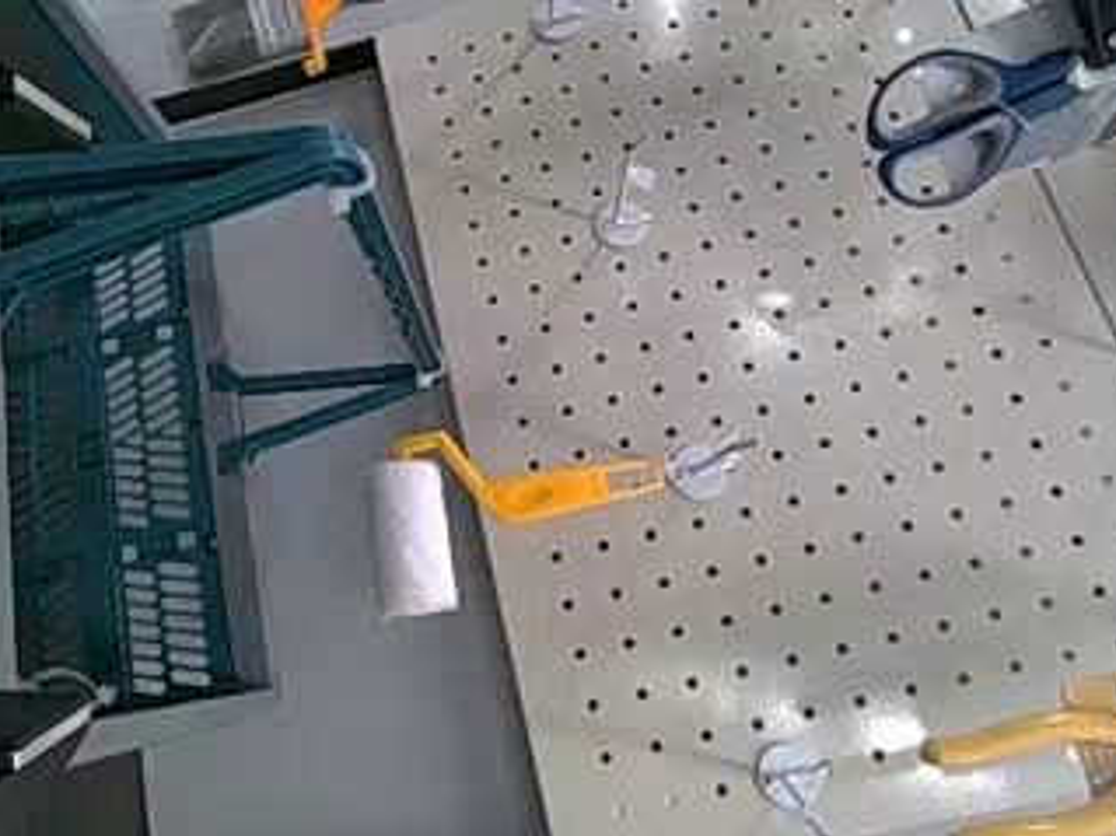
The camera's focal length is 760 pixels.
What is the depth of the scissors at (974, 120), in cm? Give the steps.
True size ≈ 6.3 cm
Endpoints: (974, 54), (974, 190)
Size in the image = 190 - 54 = 136 px
Distance from the camera = focal length · true size / size in the image = 760 · 6.3 / 136 = 35.2 cm
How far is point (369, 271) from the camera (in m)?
0.563
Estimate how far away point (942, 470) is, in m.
0.444
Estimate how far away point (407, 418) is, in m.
0.531
